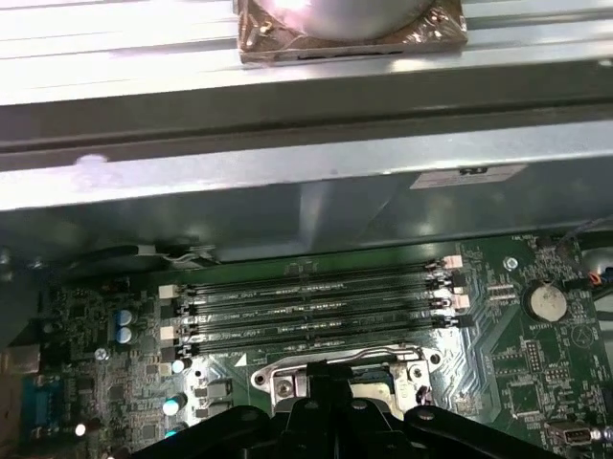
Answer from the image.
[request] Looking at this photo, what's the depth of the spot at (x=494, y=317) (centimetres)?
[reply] ~21.1 cm
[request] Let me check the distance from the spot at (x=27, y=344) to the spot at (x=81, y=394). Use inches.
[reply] ~1.5 in
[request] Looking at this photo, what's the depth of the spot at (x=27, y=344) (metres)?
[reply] ~0.181 m
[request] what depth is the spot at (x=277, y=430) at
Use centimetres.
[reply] ~10.7 cm
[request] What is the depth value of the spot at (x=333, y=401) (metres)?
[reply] ~0.116 m
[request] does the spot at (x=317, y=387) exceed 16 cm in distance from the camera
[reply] No
